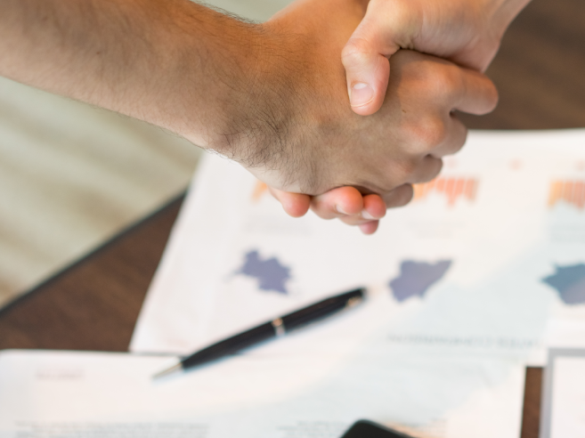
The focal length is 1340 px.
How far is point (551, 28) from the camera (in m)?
0.92
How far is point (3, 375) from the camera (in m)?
0.77
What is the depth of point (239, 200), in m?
0.87
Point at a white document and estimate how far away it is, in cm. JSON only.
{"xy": [434, 252], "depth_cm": 81.3}
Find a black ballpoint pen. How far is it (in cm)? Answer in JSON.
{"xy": [270, 330], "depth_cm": 77.4}
